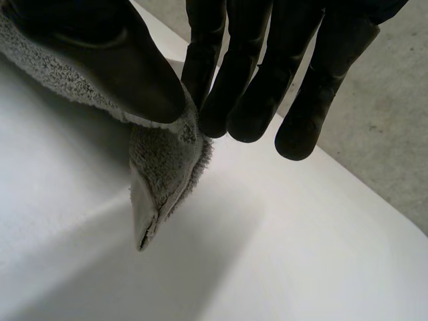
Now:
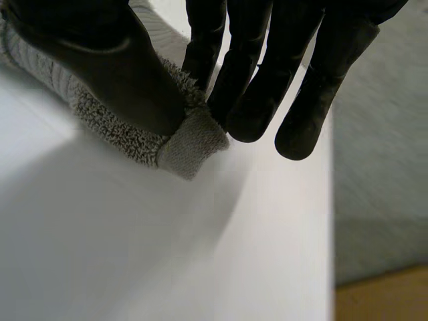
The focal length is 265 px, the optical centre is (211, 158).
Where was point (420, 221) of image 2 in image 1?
out of view
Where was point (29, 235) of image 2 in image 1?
out of view
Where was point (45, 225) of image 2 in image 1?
out of view
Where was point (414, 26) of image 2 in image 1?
out of view
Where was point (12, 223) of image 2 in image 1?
out of view
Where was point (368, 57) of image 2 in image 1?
out of view
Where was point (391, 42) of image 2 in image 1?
out of view
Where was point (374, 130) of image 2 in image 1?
out of view
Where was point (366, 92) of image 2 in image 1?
out of view
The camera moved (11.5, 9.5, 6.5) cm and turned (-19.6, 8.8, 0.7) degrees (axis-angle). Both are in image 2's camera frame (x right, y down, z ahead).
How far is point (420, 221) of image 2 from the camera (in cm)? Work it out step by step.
Same point in image 1: out of view, so can't triangulate
Depth ≈ 62.8 cm
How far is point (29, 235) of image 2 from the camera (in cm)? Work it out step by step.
Same point in image 1: out of view, so can't triangulate
Depth ≈ 12.6 cm
